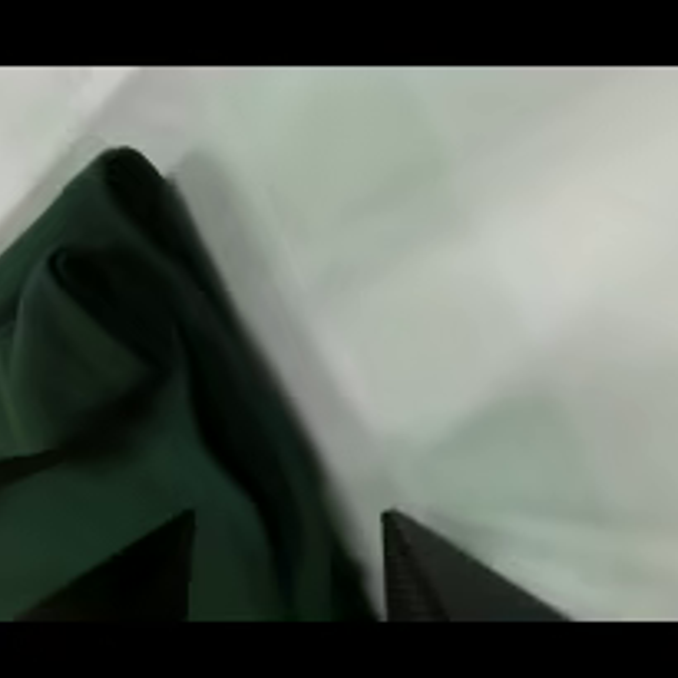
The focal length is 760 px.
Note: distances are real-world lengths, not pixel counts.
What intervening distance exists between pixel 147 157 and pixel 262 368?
5.9cm

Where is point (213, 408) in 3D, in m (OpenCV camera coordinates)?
(-0.031, 0.017, 0.185)

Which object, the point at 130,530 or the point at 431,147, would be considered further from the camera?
the point at 130,530

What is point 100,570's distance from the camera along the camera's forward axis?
146 mm

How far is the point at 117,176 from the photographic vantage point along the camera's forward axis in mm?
181

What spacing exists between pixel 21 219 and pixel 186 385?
89mm

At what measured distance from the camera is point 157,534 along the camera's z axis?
6.65 inches

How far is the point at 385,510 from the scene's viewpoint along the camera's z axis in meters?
0.181

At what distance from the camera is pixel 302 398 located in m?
0.185

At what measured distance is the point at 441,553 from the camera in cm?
16.3

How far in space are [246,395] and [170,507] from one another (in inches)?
1.60

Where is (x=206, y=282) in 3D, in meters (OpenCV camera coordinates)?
(-0.032, -0.014, 0.185)

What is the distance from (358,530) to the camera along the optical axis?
18.9cm

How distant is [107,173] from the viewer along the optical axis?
0.181 m

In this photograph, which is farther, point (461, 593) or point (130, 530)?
point (130, 530)

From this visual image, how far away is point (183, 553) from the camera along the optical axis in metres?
0.171

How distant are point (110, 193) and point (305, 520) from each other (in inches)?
3.64

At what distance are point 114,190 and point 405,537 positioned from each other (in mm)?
108

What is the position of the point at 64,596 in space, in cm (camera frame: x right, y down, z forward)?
(-5.0, 4.7, 13.2)
